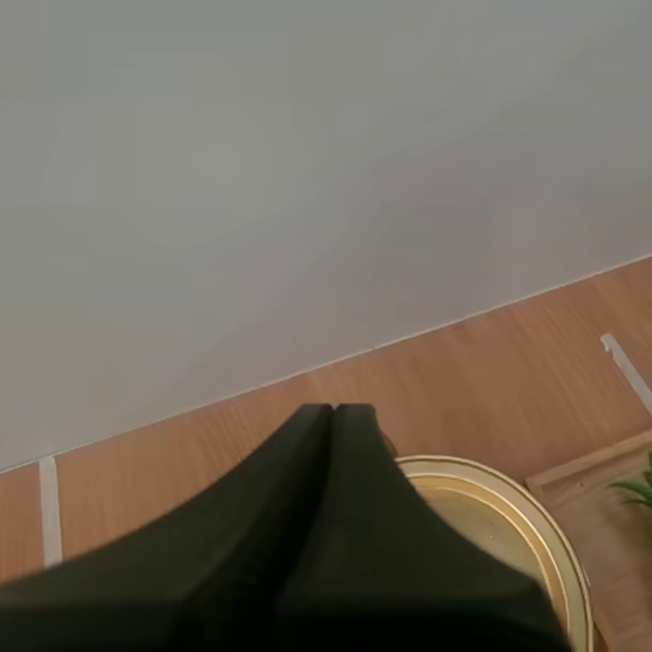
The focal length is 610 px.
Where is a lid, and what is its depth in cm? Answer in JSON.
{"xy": [478, 500], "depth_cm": 36.7}
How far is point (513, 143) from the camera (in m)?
0.368
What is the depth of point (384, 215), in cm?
37.7
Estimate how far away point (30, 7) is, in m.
0.208
